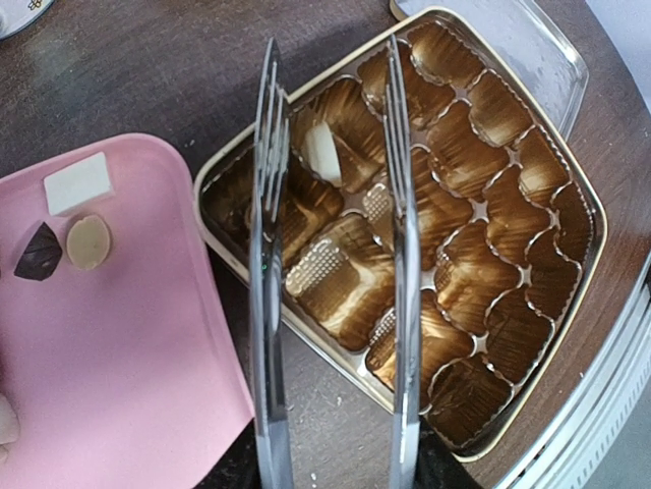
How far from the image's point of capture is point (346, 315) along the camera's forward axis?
169 mm

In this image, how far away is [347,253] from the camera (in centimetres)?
17.1

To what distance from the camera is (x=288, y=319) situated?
0.12 meters

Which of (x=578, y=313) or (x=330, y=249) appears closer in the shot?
(x=330, y=249)

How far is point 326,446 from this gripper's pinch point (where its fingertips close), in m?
0.10

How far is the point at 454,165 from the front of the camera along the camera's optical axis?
0.17 metres

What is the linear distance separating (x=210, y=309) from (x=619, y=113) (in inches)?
19.03

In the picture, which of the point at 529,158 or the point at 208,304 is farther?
the point at 529,158

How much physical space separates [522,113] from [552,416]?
0.782ft

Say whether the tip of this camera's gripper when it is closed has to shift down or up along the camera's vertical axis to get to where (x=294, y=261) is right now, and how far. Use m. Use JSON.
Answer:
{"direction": "up", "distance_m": 0.050}

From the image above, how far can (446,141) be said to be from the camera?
16.3 cm

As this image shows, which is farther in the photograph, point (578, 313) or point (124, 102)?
point (578, 313)

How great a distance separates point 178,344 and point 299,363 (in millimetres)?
64

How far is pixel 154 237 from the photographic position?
15.5 cm

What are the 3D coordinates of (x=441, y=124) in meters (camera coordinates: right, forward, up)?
(0.054, 0.158, 0.065)

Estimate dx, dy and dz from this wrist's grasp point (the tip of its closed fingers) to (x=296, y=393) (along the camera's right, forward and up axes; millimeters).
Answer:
(-21, 79, -21)

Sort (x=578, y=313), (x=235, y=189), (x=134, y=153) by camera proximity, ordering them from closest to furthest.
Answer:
1. (x=235, y=189)
2. (x=134, y=153)
3. (x=578, y=313)

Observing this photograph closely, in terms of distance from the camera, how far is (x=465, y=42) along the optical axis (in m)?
0.16

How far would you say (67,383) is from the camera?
135 millimetres

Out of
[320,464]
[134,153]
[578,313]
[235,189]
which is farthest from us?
[578,313]

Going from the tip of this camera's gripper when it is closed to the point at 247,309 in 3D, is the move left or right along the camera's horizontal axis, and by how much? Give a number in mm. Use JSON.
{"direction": "left", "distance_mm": 45}

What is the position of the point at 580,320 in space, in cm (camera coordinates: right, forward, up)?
(21.4, 24.1, -5.7)

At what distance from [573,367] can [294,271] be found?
25.3 cm

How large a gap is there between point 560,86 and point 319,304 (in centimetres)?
30.4

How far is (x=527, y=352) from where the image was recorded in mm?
161

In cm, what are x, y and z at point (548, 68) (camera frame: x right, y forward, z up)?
(20.6, 25.1, 17.8)

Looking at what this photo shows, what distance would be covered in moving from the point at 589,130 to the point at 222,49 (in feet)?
1.12
